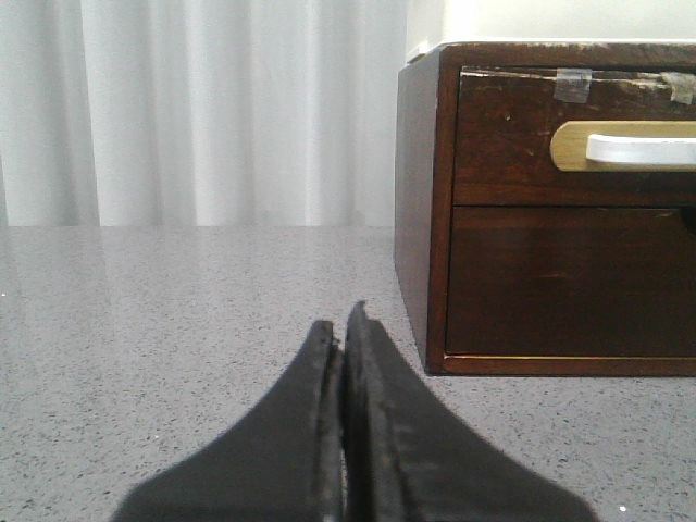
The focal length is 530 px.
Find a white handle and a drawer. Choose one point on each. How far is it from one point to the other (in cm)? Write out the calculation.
White handle: at (610, 149), depth ≈ 29.1 cm
Drawer: at (571, 282), depth ≈ 33.7 cm
Offset in the image plane ≈ 7.6 cm
Depth offset = 33.7 - 29.1 = 4.6 cm
Straight-line distance = √(offset in the image plane² + depth offset²) = √(7.6² + 4.6²) = 8.9 cm
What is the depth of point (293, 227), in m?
0.770
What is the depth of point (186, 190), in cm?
76.2
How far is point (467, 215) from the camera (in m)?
0.329
